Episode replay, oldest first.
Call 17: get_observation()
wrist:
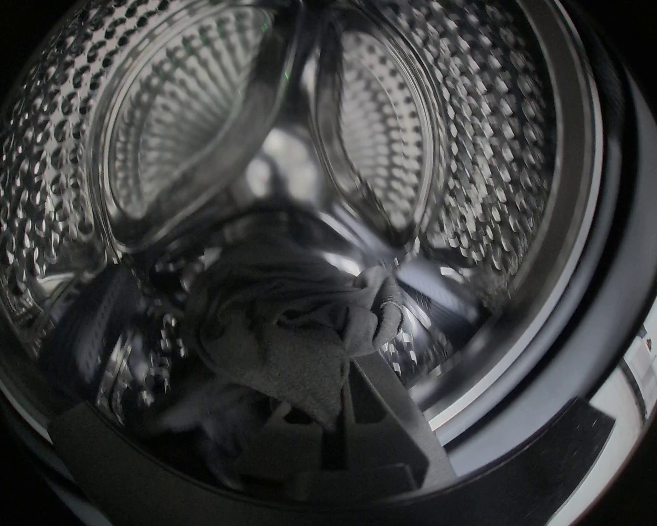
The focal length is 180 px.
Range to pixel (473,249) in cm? Approximately 21.0cm
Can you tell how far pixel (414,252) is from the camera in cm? Approximately 30.0cm
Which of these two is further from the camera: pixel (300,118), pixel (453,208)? Pixel (453,208)
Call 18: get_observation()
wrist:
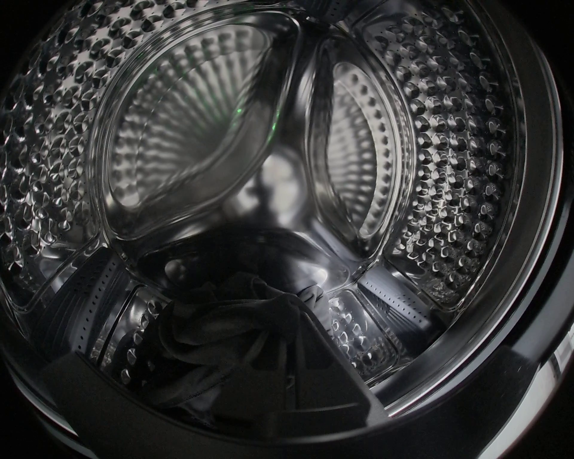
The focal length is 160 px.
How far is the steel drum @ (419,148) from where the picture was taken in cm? Approximately 18.4cm
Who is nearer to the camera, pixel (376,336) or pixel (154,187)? Pixel (154,187)
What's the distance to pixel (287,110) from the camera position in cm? Approximately 13.2cm
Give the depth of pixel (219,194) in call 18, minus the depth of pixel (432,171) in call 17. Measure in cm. -9.6cm
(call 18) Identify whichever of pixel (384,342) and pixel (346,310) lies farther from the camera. Pixel (346,310)
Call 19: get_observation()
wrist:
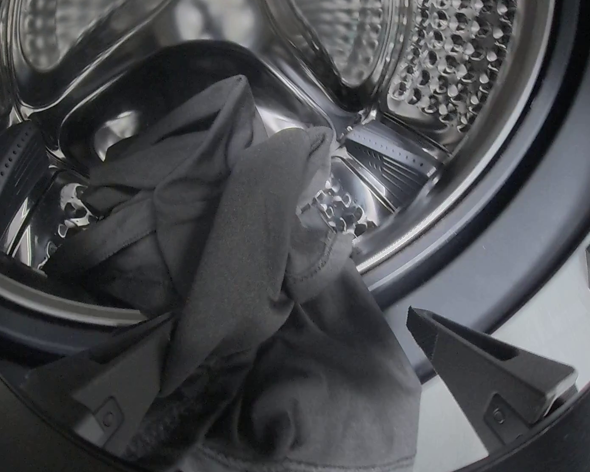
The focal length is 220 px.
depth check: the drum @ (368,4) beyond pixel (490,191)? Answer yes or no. Yes
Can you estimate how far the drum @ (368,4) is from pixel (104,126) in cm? Approximately 37.6cm
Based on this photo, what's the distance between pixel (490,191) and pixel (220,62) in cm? Approximately 25.1cm
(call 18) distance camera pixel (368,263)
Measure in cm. Approximately 28.6cm
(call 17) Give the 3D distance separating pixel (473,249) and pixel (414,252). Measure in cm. Approximately 10.4cm
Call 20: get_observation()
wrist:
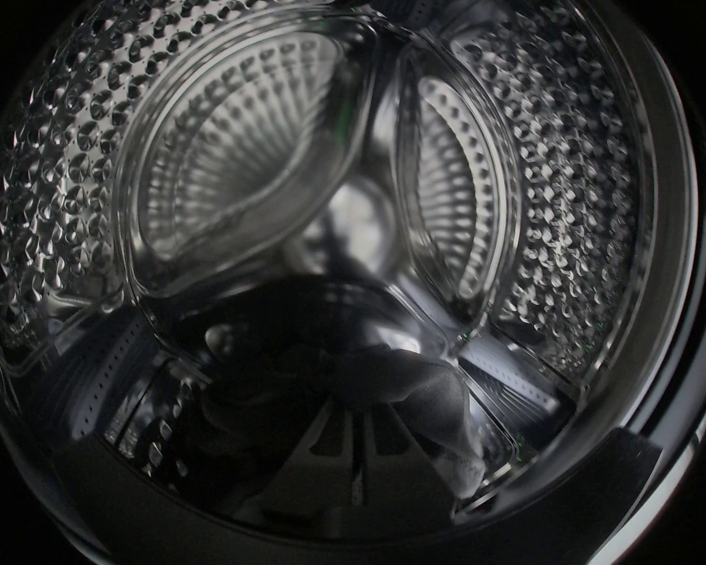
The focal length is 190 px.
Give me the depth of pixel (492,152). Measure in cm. Approximately 19.6cm
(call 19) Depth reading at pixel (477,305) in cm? Approximately 9.6cm
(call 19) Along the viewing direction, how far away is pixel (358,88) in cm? Approximately 26.8cm
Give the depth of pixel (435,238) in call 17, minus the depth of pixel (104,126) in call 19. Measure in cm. 9.0cm
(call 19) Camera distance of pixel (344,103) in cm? Approximately 27.6cm
